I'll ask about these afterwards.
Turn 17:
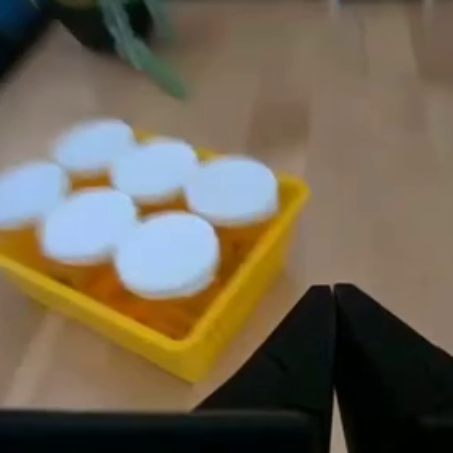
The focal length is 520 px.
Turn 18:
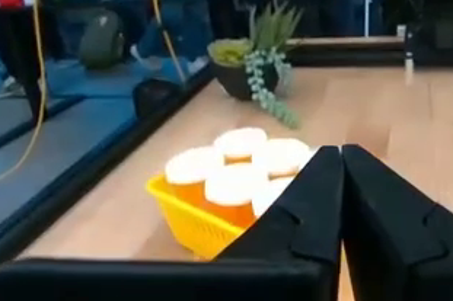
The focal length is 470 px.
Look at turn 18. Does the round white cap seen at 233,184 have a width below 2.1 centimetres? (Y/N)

N

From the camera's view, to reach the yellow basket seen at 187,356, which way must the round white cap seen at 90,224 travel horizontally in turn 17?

right

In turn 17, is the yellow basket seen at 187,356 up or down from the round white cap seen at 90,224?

down

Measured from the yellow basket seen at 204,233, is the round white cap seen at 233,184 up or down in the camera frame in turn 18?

up

